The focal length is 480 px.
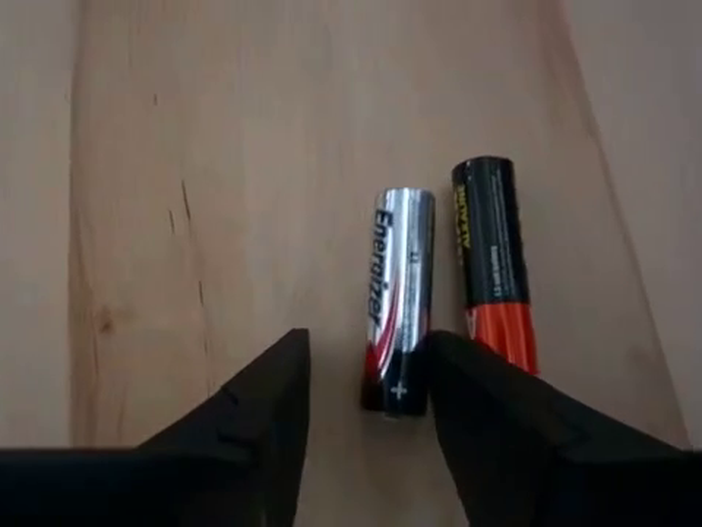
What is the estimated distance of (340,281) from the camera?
0.371 feet

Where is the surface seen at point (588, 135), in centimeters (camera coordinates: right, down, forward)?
(5.9, -3.2, 12.2)

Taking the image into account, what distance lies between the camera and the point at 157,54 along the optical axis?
5.08 inches

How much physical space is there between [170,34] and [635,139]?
0.127 metres

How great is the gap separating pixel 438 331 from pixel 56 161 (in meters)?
0.107

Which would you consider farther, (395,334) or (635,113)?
(635,113)

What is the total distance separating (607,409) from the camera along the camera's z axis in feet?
0.348

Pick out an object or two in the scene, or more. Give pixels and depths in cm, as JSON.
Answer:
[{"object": "shiny silver battery", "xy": [395, 299], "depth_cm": 10.0}, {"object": "black-and-orange battery", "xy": [495, 261], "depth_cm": 10.1}]

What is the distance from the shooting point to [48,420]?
105 mm

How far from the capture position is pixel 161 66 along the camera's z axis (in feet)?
0.421

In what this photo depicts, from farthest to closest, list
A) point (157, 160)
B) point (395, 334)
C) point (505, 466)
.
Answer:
point (157, 160) → point (395, 334) → point (505, 466)

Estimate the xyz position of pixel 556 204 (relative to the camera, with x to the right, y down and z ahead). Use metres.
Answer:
(0.050, -0.014, 0.118)

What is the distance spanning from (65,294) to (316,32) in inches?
3.77

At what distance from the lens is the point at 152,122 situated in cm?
12.4

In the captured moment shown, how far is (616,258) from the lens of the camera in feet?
0.375

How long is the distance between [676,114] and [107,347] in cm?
15.2

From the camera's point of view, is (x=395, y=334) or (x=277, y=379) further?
(x=395, y=334)

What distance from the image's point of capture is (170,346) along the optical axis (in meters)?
0.109
